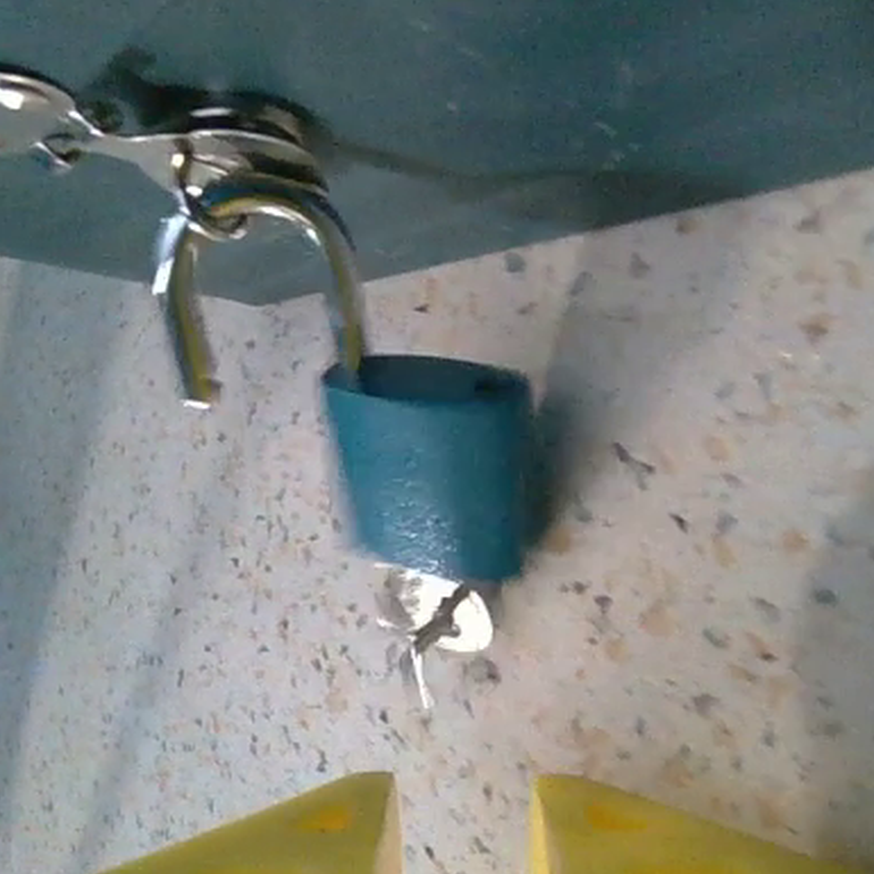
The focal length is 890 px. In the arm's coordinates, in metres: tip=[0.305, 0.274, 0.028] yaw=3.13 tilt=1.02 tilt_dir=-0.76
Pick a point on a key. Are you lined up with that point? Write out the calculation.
Key: pixel (437, 616)
Going straight down, the gripper lands at: (577, 797)
Offset right in the image ≈ -0.025 m
Offset up in the image ≈ 0.022 m
Image right, in the arm's axes = (cos(yaw), sin(yaw)) = (cos(3.13), sin(3.13)) = (-1.000, 0.012)
Image up, in the arm's axes = (-sin(yaw), cos(yaw)) = (-0.012, -1.000)
Move = offset right × image right + offset up × image up = -0.025 × (-1.000, 0.012) + 0.022 × (-0.012, -1.000) = (0.025, -0.022) m
New position = tip + move = (0.305, 0.274) + (0.025, -0.022) = (0.330, 0.252) m
Length of the move = √(0.025² + (-0.022)²) = 0.033 m
Lined up (within 0.02 m)? 0.033 ≥ 0.02, so no
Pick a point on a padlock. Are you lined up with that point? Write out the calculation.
Padlock: pixel (432, 468)
Going straight down, the gripper lands at: (577, 797)
Offset right in the image ≈ 0.002 m
Offset up in the image ≈ 0.036 m
Image right, in the arm's axes = (cos(yaw), sin(yaw)) = (cos(3.13), sin(3.13)) = (-1.000, 0.012)
Image up, in the arm's axes = (-sin(yaw), cos(yaw)) = (-0.012, -1.000)
Move = offset right × image right + offset up × image up = 0.002 × (-1.000, 0.012) + 0.036 × (-0.012, -1.000) = (-0.002, -0.036) m
New position = tip + move = (0.305, 0.274) + (-0.002, -0.036) = (0.303, 0.238) m
Length of the move = √((-0.002)² + (-0.036)²) = 0.036 m
Lined up (within 0.02 m)? 0.036 ≥ 0.02, so no
